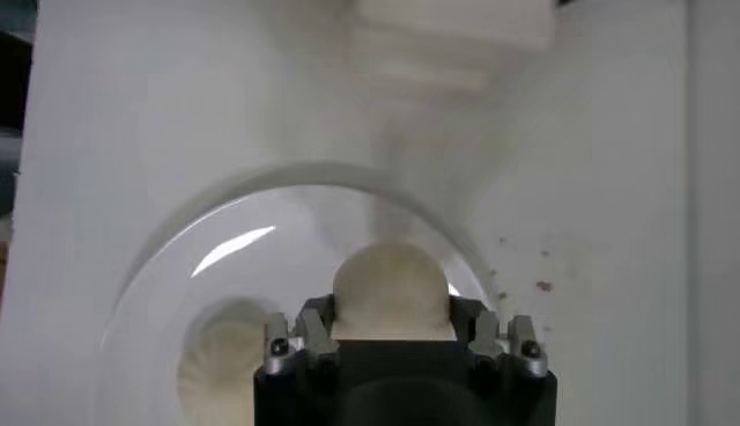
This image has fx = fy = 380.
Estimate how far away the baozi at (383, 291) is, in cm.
22.5
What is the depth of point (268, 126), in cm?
33.3
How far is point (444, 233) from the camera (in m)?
0.349
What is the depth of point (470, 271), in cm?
33.6
